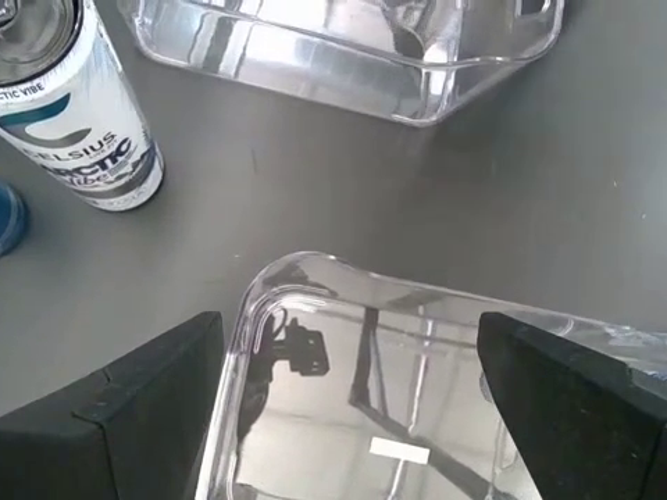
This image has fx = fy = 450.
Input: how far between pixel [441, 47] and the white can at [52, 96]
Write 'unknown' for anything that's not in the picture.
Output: Roughly 28.3 centimetres
